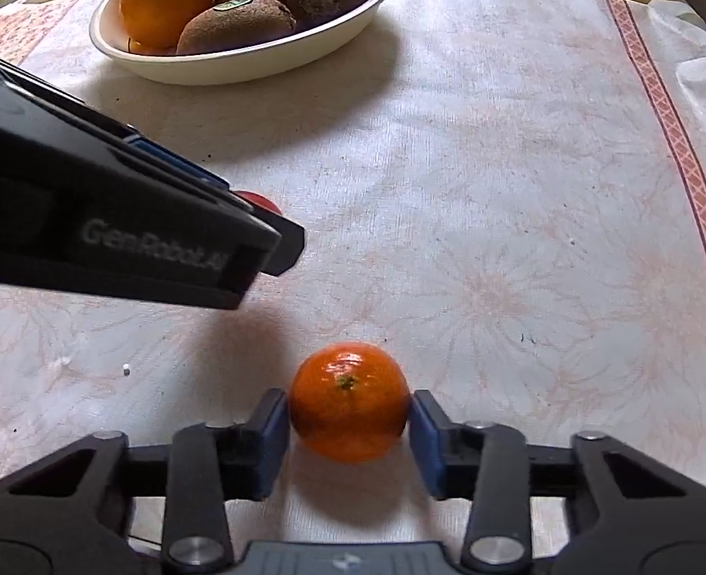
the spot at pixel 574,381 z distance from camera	7 inches
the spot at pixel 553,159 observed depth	9 inches
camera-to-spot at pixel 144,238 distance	3 inches
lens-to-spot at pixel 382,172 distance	9 inches
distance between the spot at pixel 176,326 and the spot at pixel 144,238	5 inches
